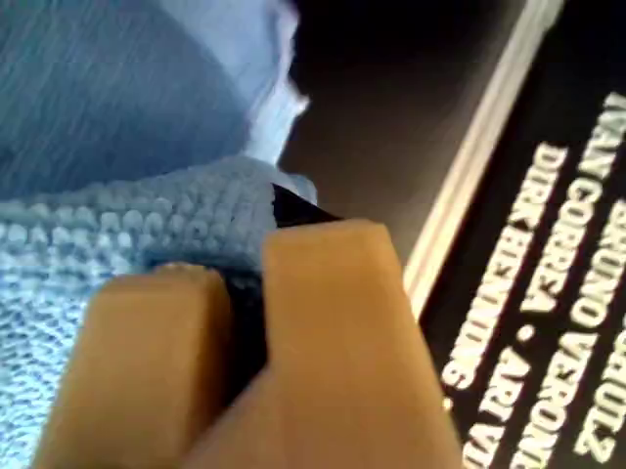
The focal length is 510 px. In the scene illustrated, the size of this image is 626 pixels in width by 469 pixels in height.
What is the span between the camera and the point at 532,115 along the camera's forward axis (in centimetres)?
54.7

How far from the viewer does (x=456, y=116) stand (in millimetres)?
523
